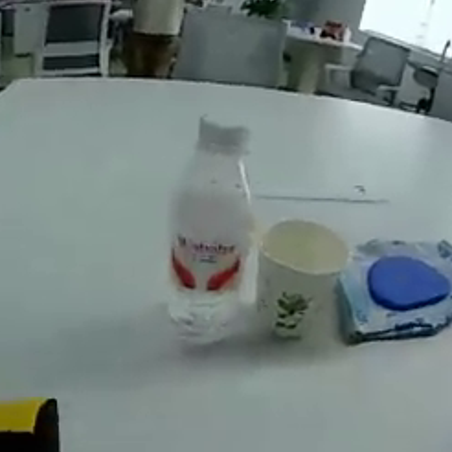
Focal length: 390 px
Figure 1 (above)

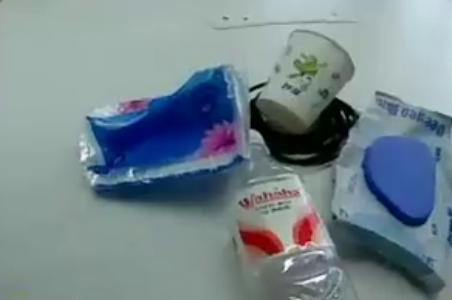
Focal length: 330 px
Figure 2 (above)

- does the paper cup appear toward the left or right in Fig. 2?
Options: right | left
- right
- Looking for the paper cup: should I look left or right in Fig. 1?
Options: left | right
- right
